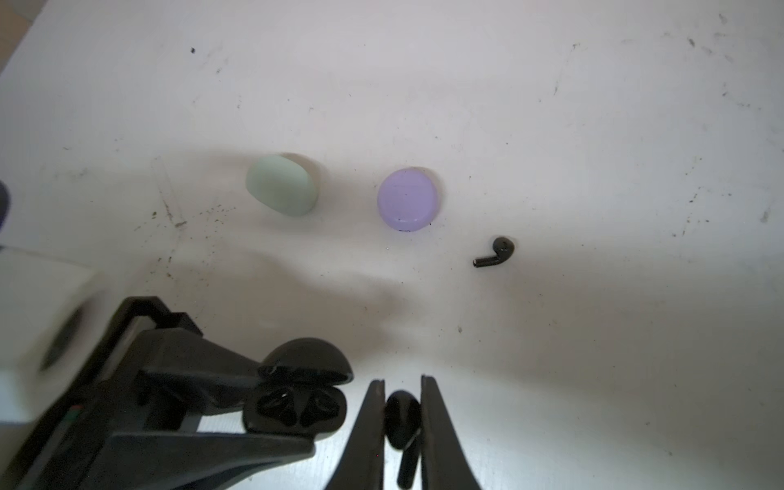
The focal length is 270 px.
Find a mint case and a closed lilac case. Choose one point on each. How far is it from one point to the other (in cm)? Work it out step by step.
Mint case: pixel (282, 184), depth ≈ 22.7 cm
Closed lilac case: pixel (407, 199), depth ≈ 21.6 cm
Gap across the image ≈ 10.5 cm
Depth gap = 22.7 − 21.6 = 1.1 cm
Straight-line distance = √(gap across the image² + depth gap²) = √(10.5² + 1.1²) = 10.6 cm
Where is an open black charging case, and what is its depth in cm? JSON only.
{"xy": [311, 413], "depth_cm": 13.7}
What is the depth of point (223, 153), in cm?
27.5
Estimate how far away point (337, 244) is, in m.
0.234
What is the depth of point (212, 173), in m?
0.270
